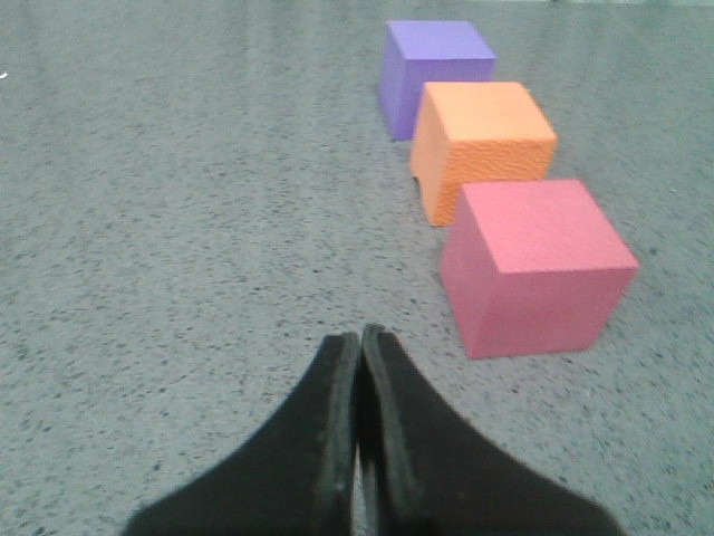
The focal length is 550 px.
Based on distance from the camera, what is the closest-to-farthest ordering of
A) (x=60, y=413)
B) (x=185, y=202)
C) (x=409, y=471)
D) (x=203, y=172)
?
(x=409, y=471), (x=60, y=413), (x=185, y=202), (x=203, y=172)

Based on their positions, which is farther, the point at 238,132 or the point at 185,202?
the point at 238,132

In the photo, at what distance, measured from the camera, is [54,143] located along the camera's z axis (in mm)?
353

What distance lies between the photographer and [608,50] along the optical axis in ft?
1.72

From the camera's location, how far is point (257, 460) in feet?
0.23

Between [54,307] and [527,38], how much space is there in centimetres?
46.9

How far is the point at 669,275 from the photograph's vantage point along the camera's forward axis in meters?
0.30

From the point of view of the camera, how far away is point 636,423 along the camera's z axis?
0.766ft

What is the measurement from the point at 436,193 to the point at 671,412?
15.1cm

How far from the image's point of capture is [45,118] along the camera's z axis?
0.37 m

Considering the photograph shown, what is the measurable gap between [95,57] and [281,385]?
0.34 m

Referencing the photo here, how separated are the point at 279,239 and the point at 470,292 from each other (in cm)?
11.1

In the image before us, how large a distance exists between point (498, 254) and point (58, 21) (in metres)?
0.46

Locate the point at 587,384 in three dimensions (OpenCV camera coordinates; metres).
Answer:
(0.103, 0.063, 0.246)

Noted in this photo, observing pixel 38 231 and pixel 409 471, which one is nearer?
pixel 409 471

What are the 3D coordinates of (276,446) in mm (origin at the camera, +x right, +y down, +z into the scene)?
(-11, 27, 74)

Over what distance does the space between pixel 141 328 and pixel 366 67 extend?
0.992ft

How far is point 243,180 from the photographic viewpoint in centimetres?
33.8

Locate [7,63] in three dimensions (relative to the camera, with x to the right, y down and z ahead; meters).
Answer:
(-0.271, -0.139, 0.425)

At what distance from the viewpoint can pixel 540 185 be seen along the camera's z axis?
0.26 meters

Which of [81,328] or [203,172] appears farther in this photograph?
[203,172]

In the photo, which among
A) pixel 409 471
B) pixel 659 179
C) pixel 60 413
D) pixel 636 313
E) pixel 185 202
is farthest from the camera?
pixel 659 179

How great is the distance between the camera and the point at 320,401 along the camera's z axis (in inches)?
3.46
